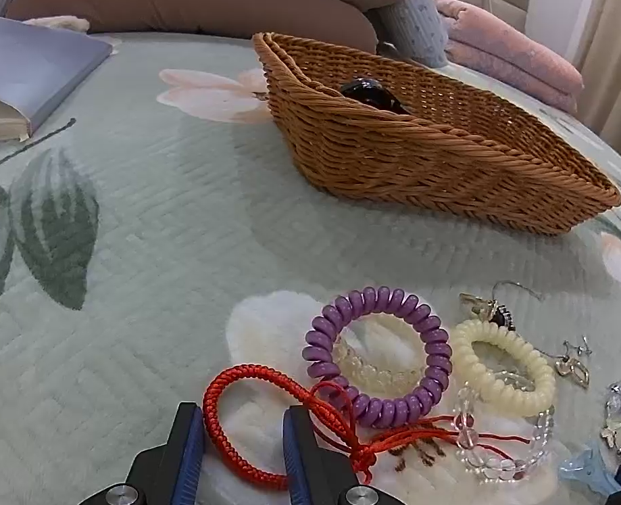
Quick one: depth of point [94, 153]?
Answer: 0.227 metres
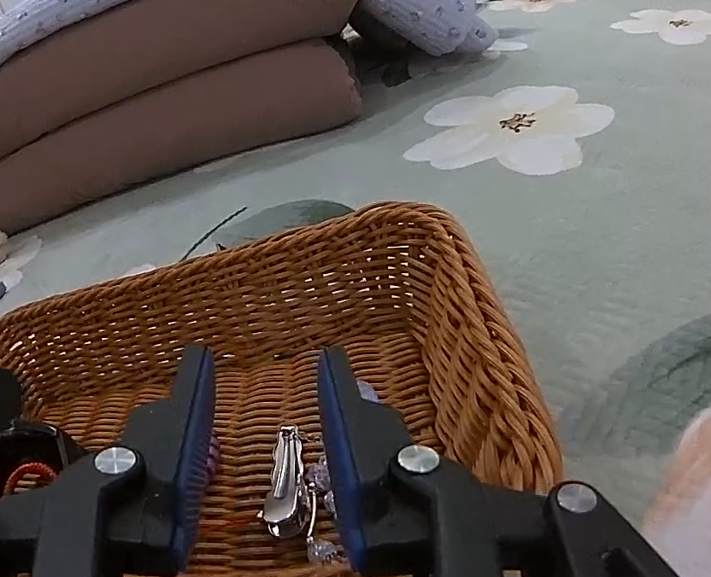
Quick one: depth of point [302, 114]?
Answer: 0.554 metres
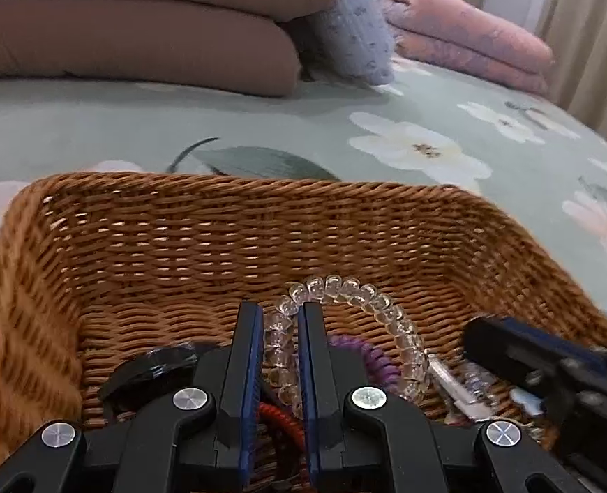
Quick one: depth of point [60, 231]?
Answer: 0.178 metres
